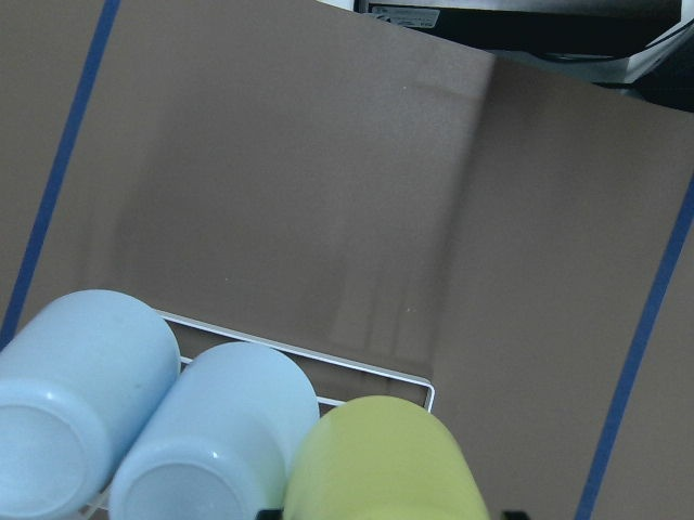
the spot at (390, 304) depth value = 33.0 cm
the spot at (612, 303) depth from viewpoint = 32.9 cm
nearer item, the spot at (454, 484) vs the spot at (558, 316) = the spot at (454, 484)
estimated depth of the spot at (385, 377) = 33.0 cm
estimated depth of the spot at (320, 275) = 33.1 cm
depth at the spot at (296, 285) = 33.1 cm
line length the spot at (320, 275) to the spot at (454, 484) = 19.9 cm
